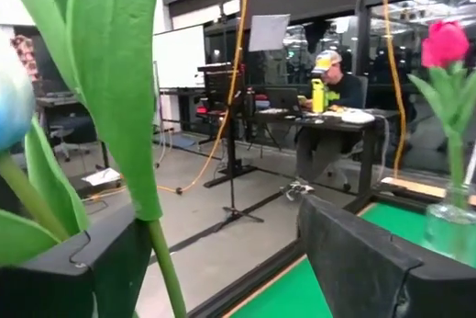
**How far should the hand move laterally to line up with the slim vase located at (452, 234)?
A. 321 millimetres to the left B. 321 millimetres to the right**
B

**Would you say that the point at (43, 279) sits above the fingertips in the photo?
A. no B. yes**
A

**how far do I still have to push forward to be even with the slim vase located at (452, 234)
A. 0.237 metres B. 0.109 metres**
A

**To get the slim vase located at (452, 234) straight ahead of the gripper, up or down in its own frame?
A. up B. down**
B

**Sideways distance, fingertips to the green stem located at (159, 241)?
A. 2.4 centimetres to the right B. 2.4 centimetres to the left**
B

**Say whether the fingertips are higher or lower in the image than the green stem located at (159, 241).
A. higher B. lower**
A

